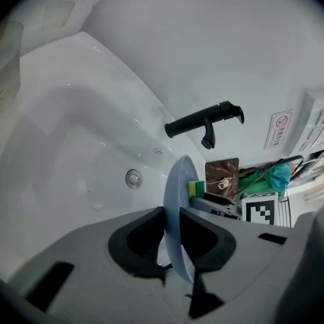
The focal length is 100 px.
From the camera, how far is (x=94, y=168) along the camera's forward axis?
0.678 ft

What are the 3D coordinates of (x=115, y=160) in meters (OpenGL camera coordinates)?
(-0.131, 0.003, -0.257)

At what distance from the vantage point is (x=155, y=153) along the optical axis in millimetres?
287

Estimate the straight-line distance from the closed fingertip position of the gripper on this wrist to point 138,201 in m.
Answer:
0.227

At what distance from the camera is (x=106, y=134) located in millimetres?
217

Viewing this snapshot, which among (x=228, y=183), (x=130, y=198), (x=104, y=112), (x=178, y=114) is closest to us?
(x=104, y=112)

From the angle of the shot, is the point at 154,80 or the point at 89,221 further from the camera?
the point at 154,80

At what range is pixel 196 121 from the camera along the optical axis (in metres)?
0.215

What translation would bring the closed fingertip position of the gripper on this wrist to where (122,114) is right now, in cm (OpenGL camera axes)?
(-10.0, 15.2, -7.2)

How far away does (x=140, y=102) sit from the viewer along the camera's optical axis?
20.6 centimetres

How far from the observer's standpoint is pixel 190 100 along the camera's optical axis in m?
0.265

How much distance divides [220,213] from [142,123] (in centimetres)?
26.3

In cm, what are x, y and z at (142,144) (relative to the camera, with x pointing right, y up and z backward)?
(-5.4, 4.7, -25.6)

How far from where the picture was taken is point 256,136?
0.323 metres

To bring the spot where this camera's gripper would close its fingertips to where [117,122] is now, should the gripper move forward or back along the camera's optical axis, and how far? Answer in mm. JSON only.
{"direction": "forward", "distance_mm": 85}

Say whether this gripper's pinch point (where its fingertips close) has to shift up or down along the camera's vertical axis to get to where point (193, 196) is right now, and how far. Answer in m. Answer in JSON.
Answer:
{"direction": "down", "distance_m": 0.034}

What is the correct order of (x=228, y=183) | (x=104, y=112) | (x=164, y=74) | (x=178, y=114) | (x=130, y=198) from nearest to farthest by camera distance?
(x=104, y=112)
(x=164, y=74)
(x=130, y=198)
(x=178, y=114)
(x=228, y=183)

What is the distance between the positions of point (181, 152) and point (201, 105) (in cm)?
17.4

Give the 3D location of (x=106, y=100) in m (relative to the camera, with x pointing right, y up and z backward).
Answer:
(-0.106, 0.115, -0.149)

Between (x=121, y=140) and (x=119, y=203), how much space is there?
0.173 m

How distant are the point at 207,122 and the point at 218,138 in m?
0.251

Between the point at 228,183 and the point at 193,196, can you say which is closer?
the point at 193,196

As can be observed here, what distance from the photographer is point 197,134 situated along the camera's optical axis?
0.389 metres

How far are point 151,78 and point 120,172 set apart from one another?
0.282 m

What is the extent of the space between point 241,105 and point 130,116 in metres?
0.353

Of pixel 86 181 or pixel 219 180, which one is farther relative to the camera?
pixel 219 180

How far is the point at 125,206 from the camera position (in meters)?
0.260
